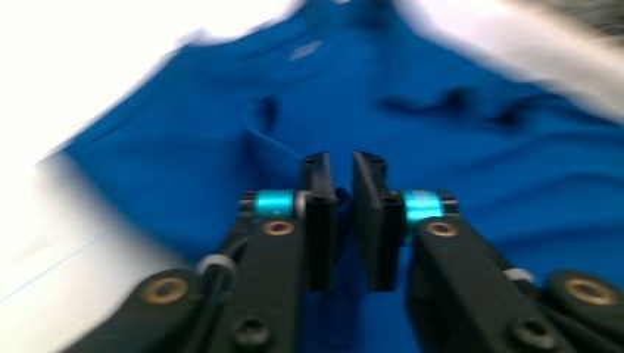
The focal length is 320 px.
> What's the range from the camera to the spot at pixel <403, 147>?
approx. 19.7 cm
> I want to know how far the spot at pixel <102, 249> is from the camera.
approx. 12.2 cm
> The spot at pixel <196, 88> from the spot at pixel <523, 172>, distance?
approx. 21.2 cm
